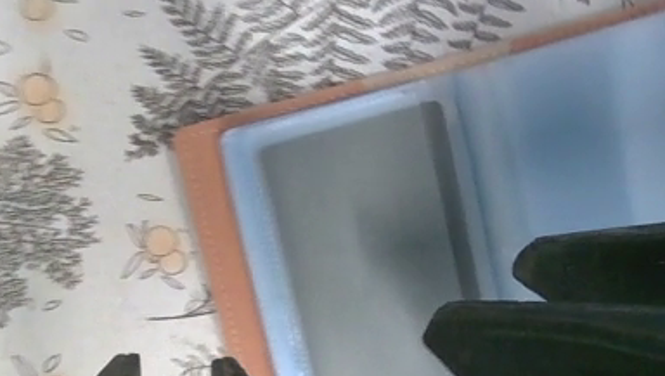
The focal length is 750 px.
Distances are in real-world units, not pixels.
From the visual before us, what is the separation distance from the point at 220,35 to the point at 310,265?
0.241 feet

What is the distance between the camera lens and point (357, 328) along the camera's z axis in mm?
227

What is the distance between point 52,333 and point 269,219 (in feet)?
0.26

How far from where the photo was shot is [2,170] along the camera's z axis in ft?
0.72

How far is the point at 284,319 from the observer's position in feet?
0.74

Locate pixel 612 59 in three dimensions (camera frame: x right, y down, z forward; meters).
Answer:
(0.074, -0.034, 0.225)

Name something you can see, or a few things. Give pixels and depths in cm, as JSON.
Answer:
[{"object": "grey card", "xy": [361, 246], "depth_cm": 22.5}, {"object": "holder", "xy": [584, 113], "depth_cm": 22.7}]

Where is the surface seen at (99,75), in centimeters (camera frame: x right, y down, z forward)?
(-7.0, -3.4, 22.2)

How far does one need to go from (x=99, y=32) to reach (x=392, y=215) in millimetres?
103

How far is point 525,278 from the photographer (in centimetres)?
20.0

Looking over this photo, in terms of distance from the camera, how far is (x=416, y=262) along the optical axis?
0.23m

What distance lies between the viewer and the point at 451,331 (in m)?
0.17

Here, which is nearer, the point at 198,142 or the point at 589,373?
the point at 589,373

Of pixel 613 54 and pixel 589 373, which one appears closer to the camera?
pixel 589 373

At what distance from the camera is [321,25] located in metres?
0.23

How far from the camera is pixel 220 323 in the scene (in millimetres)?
230

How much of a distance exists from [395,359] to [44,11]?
5.87 inches
